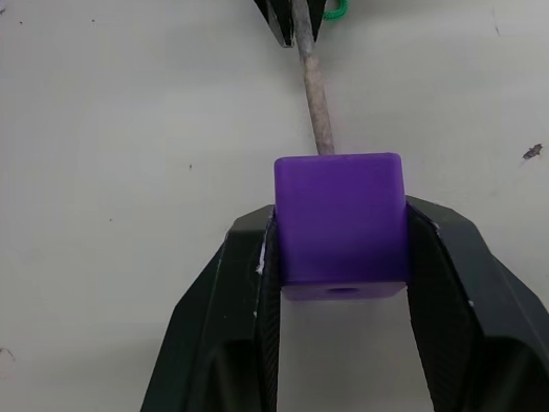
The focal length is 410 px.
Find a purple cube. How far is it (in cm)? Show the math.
Position in the image: (339, 202)
Edges: (278, 229), (406, 224)
Span in pixels = √((406 - 278)² + (229 - 224)²) = 128 px
True span ≈ 2.6 cm
Depth = focal length × true span / span in pixels = 410 × 2.6 / 128 = 8.3 cm
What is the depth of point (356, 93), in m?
0.12
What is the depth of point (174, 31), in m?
0.13
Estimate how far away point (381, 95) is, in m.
0.12
